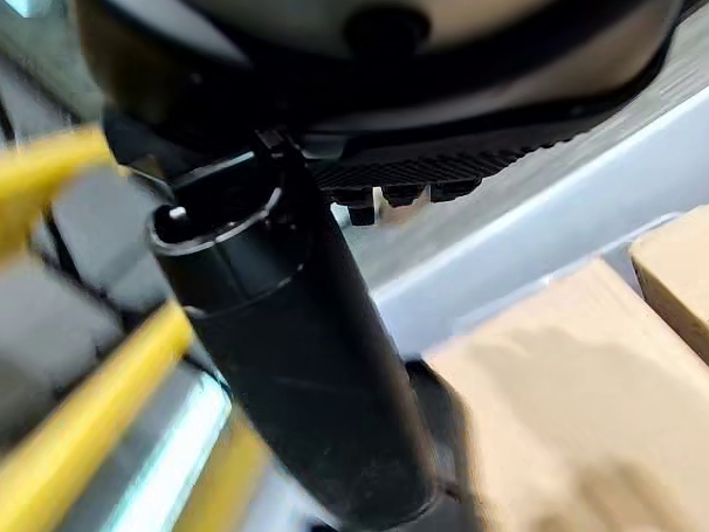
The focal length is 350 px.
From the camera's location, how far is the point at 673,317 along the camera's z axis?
0.282 metres

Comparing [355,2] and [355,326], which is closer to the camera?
[355,2]

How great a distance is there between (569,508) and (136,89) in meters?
0.306

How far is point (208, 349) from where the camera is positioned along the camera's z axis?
0.215 ft

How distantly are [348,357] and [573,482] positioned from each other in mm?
259

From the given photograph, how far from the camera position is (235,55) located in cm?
4.7

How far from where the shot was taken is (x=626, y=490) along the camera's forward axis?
213mm

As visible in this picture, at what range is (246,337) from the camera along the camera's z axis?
0.063 meters

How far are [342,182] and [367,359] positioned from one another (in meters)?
0.038

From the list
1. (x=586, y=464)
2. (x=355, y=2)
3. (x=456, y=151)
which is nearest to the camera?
(x=355, y=2)

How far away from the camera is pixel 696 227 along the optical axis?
0.981 ft

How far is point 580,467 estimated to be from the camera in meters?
0.239

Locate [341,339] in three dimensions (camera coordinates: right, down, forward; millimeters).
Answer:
(-2, 14, 67)

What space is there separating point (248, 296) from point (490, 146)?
0.164ft

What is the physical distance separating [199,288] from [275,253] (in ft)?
0.046

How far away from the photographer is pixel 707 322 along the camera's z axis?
0.251 metres

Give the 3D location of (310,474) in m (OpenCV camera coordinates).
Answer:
(-0.010, 0.046, 0.078)

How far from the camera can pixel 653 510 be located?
19.8 cm

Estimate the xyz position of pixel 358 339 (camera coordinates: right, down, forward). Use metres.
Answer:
(0.001, 0.014, 0.069)

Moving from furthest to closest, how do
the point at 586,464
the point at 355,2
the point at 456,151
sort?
the point at 586,464 > the point at 456,151 > the point at 355,2

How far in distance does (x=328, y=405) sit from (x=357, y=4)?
0.215ft

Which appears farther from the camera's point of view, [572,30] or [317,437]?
[317,437]

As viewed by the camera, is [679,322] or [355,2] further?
[679,322]
